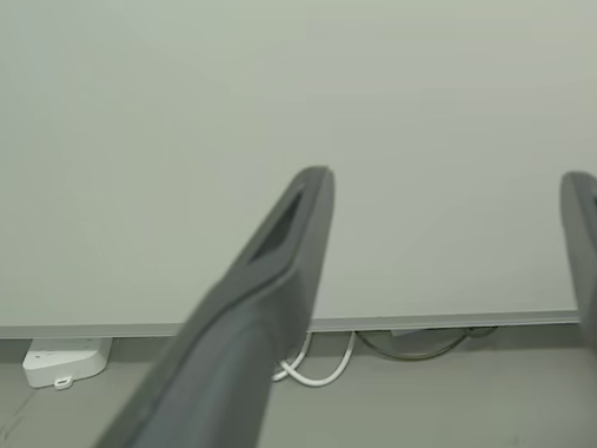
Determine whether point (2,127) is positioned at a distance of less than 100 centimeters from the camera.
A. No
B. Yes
B
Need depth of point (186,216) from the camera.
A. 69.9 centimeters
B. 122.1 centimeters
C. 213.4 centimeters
A
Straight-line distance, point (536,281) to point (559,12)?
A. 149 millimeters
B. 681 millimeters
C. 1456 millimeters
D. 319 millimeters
D
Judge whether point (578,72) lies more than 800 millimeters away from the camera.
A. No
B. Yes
A
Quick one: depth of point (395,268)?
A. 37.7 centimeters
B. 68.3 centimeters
B
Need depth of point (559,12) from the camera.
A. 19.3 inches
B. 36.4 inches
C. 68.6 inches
A
